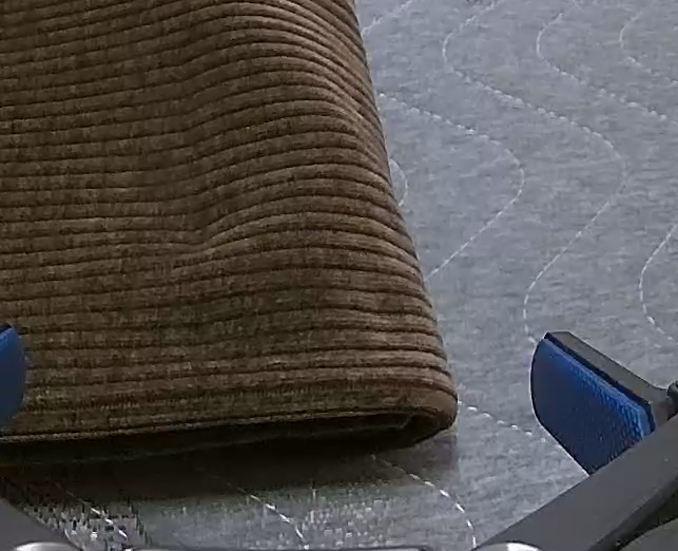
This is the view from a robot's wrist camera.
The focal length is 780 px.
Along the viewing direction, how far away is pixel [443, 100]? 36.6cm
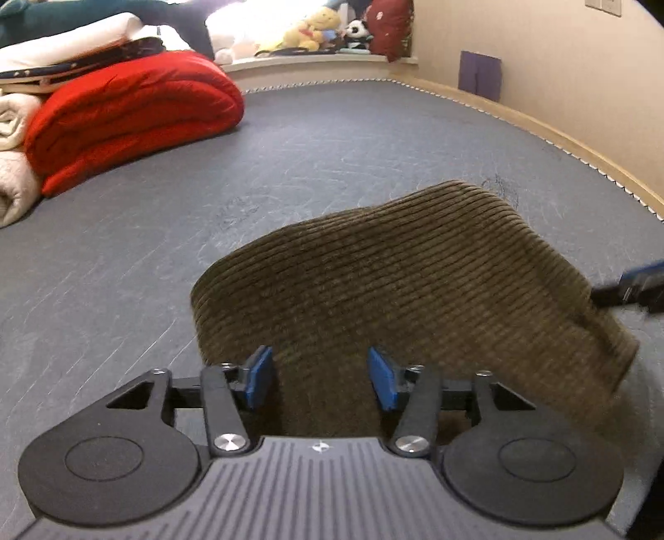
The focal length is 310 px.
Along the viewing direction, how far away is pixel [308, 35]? 119.6cm
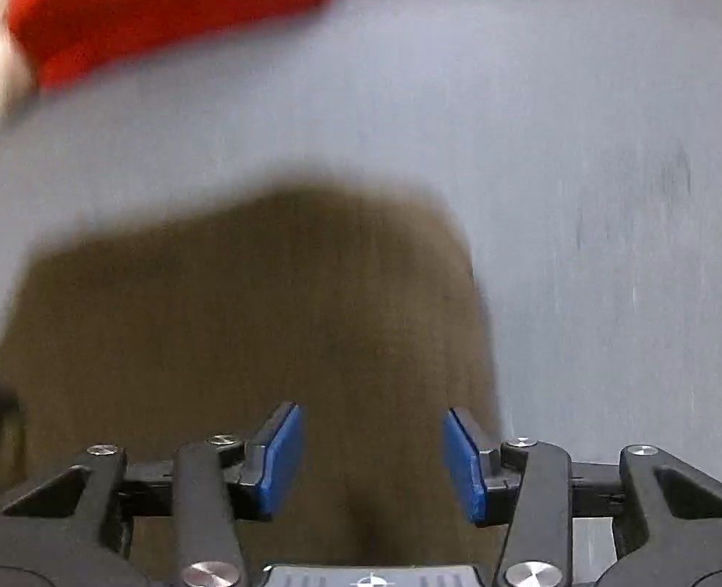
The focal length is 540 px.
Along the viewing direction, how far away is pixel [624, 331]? 30.6cm
